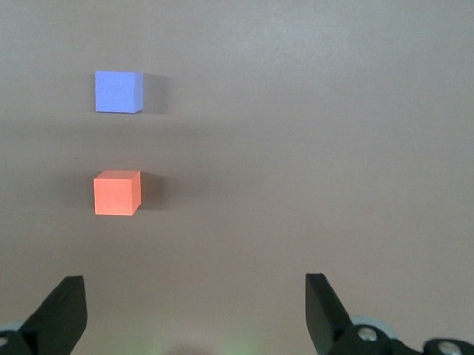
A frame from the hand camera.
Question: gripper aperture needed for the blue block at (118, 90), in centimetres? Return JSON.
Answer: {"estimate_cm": 7.1}

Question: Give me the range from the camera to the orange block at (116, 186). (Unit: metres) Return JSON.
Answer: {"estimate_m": 0.594}

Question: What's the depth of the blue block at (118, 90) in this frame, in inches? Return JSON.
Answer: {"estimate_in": 22.0}

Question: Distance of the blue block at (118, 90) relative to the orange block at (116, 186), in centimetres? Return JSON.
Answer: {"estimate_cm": 15.3}

